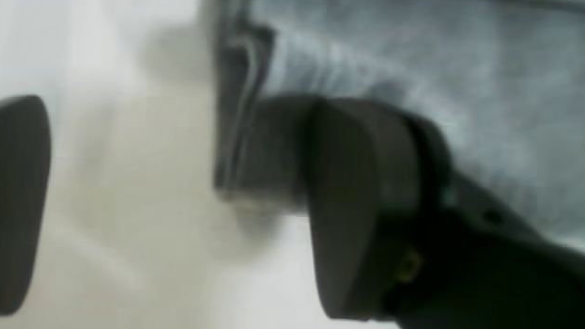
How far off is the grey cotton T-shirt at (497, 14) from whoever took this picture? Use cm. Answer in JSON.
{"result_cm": 13.3}
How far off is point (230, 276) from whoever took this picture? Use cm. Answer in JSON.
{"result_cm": 12.2}
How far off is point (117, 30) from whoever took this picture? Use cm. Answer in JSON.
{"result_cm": 13.1}
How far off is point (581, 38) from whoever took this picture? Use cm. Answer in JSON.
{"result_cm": 13.6}
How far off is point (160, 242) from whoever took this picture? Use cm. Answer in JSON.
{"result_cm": 12.1}
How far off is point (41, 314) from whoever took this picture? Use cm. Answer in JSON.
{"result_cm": 11.1}
